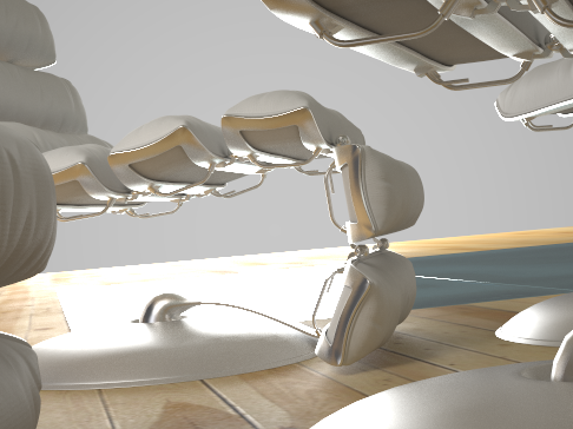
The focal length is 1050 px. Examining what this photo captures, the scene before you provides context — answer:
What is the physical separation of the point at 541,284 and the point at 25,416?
204cm

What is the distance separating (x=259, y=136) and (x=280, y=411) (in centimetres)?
42

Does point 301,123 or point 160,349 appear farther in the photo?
point 160,349

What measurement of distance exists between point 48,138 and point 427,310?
3.00ft

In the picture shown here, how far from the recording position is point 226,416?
3.77 feet

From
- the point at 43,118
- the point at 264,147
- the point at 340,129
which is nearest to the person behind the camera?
the point at 264,147

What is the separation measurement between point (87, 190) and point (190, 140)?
0.57 ft

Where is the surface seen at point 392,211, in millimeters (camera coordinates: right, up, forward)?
(139, 4, 1378)

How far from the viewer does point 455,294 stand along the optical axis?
253 centimetres

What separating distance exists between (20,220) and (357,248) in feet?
2.87

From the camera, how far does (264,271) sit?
455 centimetres

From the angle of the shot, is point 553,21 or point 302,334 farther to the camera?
point 302,334

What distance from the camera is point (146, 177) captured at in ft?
4.86

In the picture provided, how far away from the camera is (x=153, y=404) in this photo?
4.16ft

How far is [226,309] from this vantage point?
8.65 feet

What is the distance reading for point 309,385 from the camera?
131 centimetres

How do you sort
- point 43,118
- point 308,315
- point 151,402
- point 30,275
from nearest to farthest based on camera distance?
1. point 30,275
2. point 151,402
3. point 43,118
4. point 308,315

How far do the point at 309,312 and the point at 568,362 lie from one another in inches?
60.0

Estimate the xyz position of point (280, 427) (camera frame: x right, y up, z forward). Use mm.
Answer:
(-7, -215, 1064)

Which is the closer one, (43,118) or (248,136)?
(248,136)

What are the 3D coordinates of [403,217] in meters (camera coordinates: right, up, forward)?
(0.17, 0.00, 1.47)

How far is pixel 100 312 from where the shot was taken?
287cm

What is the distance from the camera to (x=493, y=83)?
105 cm
